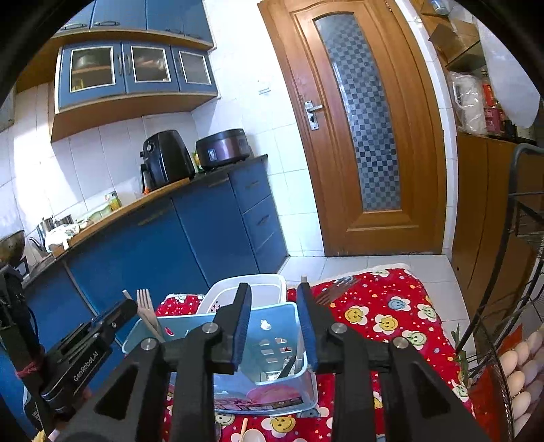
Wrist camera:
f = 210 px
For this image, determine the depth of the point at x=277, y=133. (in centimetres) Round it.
Estimated at 122 centimetres.
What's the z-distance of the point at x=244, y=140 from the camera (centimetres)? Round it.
Approximately 116 centimetres.
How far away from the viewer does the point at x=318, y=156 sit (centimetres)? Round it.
Looks like 117 centimetres.
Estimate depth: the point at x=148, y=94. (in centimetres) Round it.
Its depth is about 74 centimetres.
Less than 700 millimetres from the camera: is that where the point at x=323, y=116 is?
Nope.
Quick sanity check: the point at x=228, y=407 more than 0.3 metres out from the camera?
Nope.
